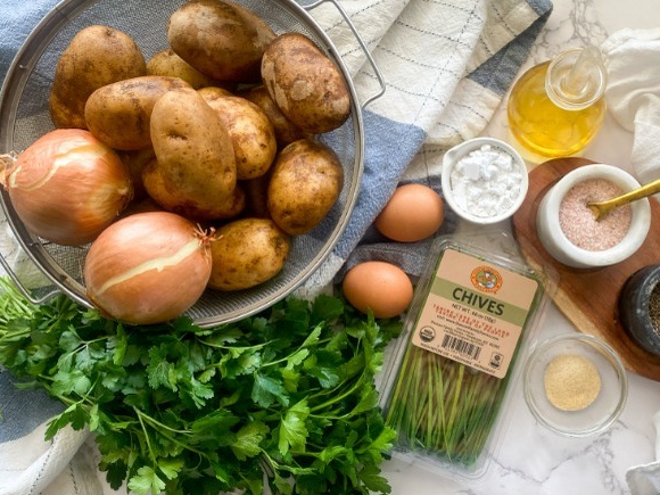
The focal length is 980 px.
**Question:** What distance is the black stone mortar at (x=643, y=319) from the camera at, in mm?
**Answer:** ~764 mm

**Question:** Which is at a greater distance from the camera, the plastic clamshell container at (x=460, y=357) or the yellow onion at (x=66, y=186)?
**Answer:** The plastic clamshell container

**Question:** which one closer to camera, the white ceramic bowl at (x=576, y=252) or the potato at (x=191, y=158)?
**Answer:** The potato

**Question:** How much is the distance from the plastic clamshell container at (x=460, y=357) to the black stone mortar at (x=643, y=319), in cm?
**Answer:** ~15.0 cm

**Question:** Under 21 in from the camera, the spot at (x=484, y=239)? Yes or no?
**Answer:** No

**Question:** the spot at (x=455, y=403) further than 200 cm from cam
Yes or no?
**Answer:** No

